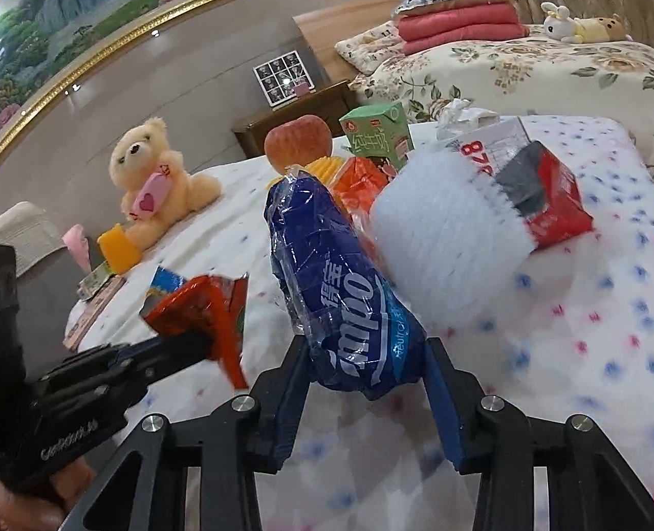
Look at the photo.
What distance separates the spot at pixel <467, 230> from the camera? Approx. 0.114 m
Checking: how far is the spot at pixel <390, 381> from the spot at pixel <306, 443>? Approx. 0.065 m
In terms of distance from the camera, does the spot at pixel <272, 302> exceed the spot at pixel <390, 381>? Return a boolean. True
